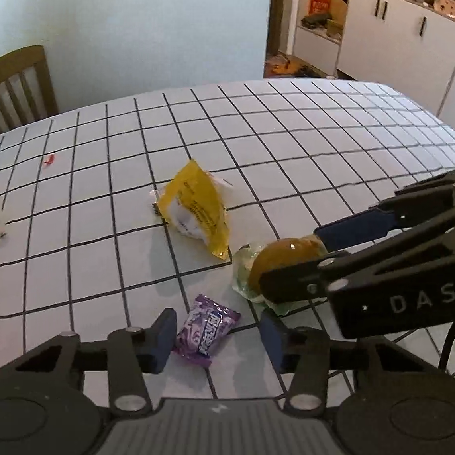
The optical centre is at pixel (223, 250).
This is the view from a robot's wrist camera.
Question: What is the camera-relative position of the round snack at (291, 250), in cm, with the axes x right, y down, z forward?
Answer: (4.3, 0.4, 17.6)

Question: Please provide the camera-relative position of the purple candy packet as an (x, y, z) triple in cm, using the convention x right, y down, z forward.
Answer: (-0.6, 4.4, 16.6)

